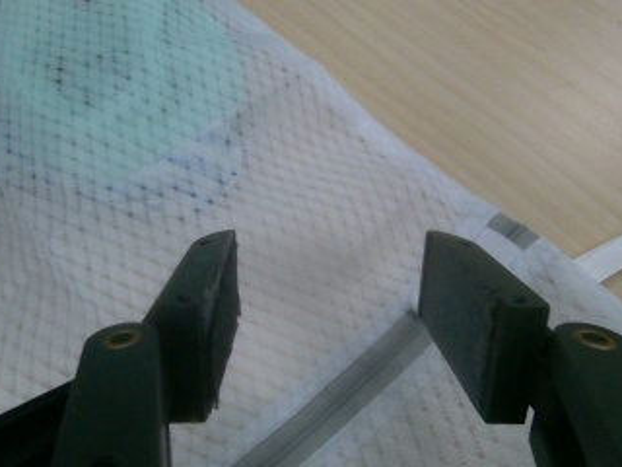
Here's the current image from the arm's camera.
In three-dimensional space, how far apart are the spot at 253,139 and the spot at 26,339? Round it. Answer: Close to 12 cm.
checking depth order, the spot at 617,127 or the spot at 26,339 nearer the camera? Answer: The spot at 26,339 is closest.
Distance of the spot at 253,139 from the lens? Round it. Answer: Roughly 19 cm from the viewpoint.
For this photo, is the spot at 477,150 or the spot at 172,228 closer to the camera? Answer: The spot at 172,228 is closer.
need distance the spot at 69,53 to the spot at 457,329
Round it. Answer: Estimated: 21 cm.
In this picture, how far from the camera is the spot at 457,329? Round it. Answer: 9 cm from the camera.
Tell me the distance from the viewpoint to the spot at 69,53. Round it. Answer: That's 20 cm.
